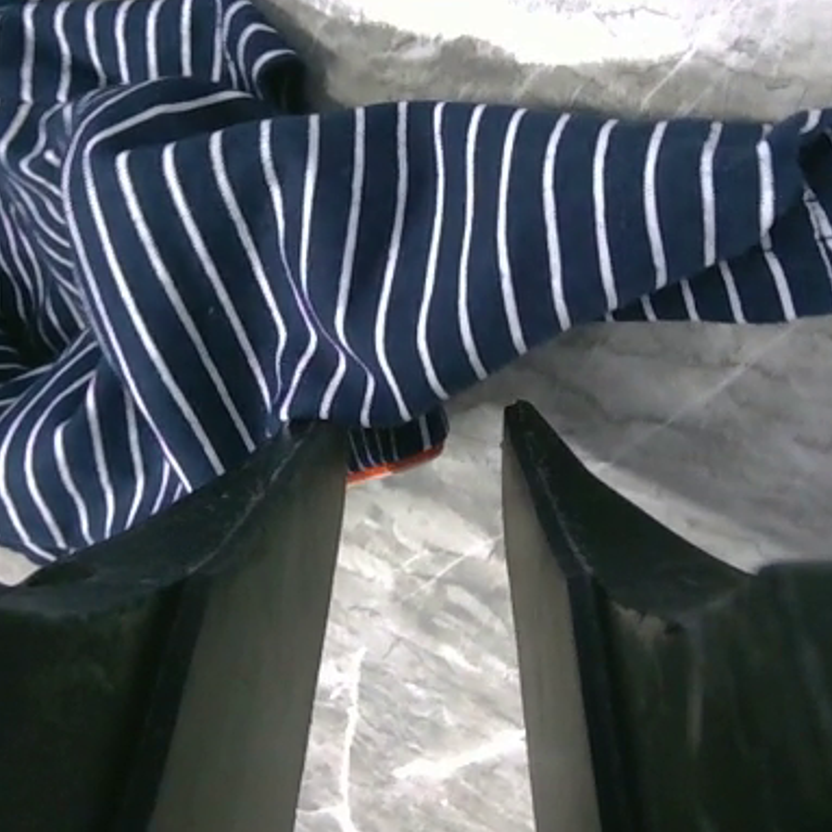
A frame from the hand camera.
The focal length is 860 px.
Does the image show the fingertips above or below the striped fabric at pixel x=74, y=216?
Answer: The fingertips appear below the striped fabric at pixel x=74, y=216 in the image.
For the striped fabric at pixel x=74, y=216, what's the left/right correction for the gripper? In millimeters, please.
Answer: 55 mm to the left, more or less.
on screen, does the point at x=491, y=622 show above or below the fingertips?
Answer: The point at x=491, y=622 appears below the fingertips in the image.
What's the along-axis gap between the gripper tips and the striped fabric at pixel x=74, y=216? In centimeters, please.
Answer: 1.6 cm.
